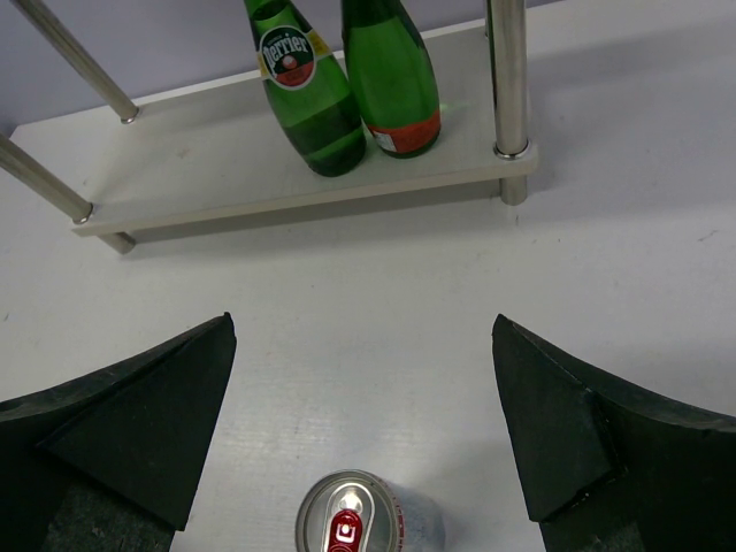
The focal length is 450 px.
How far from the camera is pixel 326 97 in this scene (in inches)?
13.84

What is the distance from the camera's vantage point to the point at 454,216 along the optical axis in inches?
17.27

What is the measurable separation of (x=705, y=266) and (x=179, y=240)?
523mm

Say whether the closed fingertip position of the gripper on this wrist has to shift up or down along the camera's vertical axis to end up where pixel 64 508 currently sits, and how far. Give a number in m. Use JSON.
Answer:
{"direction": "down", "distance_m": 0.020}

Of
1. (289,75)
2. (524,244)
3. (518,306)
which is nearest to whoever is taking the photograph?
(289,75)

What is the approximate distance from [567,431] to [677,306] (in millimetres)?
316

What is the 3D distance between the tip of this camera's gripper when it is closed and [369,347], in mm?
251

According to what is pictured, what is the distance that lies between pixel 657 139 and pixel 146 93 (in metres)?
0.724

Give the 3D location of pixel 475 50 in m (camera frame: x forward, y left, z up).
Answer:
(0.454, -0.099, 0.226)

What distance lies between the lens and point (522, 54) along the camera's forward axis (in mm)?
299

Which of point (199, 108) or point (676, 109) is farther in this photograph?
point (199, 108)

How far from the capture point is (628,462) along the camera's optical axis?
0.067 m

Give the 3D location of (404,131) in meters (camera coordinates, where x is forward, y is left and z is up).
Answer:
(0.372, -0.022, 0.117)

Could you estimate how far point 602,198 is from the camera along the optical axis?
0.404 m

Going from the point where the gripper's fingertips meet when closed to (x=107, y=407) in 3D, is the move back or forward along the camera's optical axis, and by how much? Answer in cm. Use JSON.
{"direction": "back", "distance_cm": 6.7}

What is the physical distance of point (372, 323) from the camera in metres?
0.407

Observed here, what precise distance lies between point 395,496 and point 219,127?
447mm

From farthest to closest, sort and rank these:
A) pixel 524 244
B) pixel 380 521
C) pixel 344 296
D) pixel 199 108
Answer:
pixel 199 108
pixel 344 296
pixel 524 244
pixel 380 521

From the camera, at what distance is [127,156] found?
53.4 centimetres

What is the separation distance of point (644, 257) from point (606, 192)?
0.072 meters

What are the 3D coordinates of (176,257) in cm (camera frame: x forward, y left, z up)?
(52.1, 23.2, 1.9)

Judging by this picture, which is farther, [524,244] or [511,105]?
[524,244]

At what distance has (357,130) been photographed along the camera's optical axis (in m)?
0.389

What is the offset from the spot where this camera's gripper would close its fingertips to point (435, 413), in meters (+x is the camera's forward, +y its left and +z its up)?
(0.203, -0.050, -0.091)

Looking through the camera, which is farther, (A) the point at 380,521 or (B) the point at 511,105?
(B) the point at 511,105

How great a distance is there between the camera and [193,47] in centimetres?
64.8

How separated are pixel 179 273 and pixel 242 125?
0.178m
